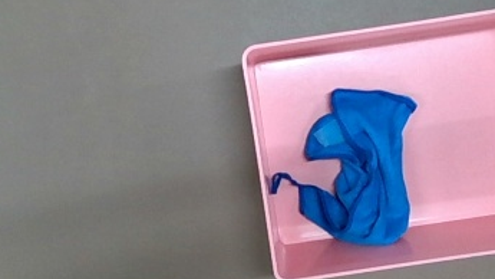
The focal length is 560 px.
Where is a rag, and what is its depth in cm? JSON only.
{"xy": [365, 171], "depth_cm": 62.4}
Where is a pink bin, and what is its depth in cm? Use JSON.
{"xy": [471, 92], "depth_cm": 63.7}
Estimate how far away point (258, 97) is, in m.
0.641
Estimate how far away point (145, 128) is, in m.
0.648
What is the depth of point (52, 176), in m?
0.658
